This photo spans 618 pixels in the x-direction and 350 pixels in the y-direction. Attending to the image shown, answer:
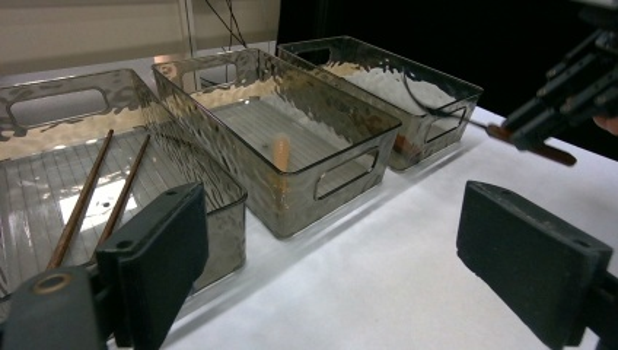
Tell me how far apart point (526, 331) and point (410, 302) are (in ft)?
0.286

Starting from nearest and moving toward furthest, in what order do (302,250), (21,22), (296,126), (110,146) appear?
1. (302,250)
2. (110,146)
3. (296,126)
4. (21,22)

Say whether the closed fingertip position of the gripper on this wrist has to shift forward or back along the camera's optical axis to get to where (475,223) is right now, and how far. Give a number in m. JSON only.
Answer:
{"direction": "back", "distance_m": 0.028}

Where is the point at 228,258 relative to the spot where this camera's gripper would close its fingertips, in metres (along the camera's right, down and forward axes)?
(-0.070, 0.055, 0.123)

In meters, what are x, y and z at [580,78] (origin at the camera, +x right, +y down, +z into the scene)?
(0.241, -0.086, 0.278)

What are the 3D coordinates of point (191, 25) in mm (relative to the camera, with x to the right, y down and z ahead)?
(-506, -647, 1357)

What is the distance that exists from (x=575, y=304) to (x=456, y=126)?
1.283 feet

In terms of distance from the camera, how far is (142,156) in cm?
34.8

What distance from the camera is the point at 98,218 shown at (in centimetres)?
28.0

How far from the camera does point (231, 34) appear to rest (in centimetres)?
148.6

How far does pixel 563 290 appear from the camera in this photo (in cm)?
6.2

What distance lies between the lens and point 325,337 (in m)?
0.220

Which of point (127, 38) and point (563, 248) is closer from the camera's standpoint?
point (563, 248)

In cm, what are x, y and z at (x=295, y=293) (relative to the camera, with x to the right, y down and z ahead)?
(-1.1, 9.2, 24.5)

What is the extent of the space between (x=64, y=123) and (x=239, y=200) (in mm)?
278

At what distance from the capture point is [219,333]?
21.5 cm

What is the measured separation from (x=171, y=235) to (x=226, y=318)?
17.5 centimetres

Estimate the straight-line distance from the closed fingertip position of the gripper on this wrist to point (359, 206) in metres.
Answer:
0.221

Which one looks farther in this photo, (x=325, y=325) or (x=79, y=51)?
(x=79, y=51)

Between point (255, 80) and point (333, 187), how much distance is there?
0.763 ft

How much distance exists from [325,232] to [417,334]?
4.40 inches

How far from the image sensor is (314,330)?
223 mm

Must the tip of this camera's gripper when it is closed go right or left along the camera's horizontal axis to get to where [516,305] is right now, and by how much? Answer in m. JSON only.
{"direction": "right", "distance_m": 0.040}

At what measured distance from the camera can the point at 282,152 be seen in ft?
1.182

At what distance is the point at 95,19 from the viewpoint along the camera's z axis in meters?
1.188

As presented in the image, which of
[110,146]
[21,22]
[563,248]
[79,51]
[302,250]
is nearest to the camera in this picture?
[563,248]

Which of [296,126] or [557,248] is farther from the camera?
[296,126]
